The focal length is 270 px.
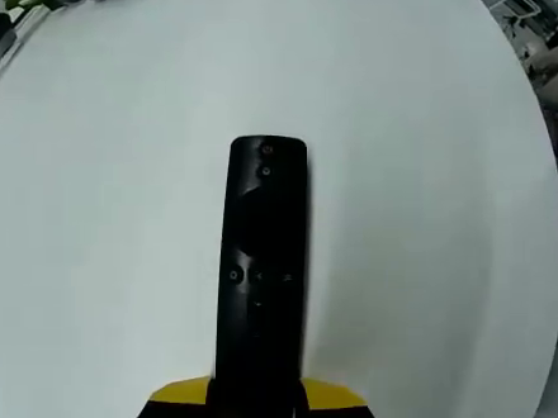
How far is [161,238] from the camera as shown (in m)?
0.129

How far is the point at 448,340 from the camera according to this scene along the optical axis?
11.8 cm

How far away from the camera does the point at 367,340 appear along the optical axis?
0.118 meters

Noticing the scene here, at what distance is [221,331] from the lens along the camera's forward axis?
10.3 cm

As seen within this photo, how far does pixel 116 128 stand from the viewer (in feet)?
0.479

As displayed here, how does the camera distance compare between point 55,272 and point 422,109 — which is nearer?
point 55,272

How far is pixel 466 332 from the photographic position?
118 mm

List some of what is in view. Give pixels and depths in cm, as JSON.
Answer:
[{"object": "white table", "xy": [94, 175], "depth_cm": 13.8}, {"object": "long black remote control", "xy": [263, 283], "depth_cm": 10.7}]

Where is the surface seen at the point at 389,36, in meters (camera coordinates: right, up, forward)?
(0.091, 0.143, 0.171)

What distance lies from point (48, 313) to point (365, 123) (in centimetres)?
23.2

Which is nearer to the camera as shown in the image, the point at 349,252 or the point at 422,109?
the point at 349,252

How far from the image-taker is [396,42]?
0.555 feet

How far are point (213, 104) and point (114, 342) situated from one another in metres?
0.149

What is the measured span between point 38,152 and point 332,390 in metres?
0.247

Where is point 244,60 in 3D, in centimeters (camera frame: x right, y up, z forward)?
(-2.1, 10.0, 15.8)

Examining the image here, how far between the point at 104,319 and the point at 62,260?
4.9 centimetres

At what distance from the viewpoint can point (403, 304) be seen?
0.123 meters
